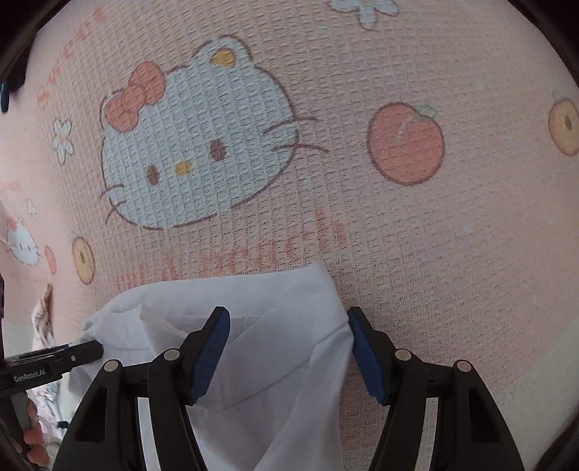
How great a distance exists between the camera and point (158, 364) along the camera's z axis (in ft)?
0.211

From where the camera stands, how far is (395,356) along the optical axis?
0.071 meters

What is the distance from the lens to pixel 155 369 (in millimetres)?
61

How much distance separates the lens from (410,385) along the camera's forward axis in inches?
2.15

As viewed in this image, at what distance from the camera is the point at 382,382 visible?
0.209 ft

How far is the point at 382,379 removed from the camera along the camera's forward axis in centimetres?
6.5

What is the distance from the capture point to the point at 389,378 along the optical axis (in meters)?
0.064

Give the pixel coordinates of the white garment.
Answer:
(275, 326)

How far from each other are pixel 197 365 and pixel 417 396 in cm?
7.9

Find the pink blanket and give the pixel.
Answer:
(434,254)

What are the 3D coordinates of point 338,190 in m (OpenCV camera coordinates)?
(0.035, -0.038, 0.147)

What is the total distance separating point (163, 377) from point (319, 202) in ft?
0.439

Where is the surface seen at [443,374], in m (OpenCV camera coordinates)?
(0.061, 0.050, 0.060)

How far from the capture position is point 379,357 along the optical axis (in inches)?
2.91
